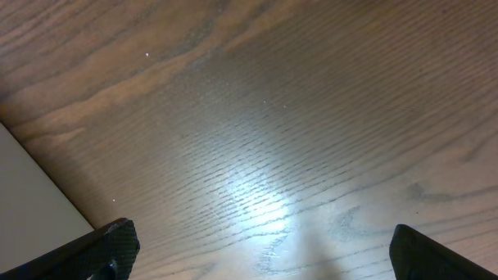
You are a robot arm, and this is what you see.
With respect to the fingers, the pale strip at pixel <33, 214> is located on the left.
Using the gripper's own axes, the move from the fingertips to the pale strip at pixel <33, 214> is 7.5 inches to the left, 2.8 inches down and 4.1 inches forward.
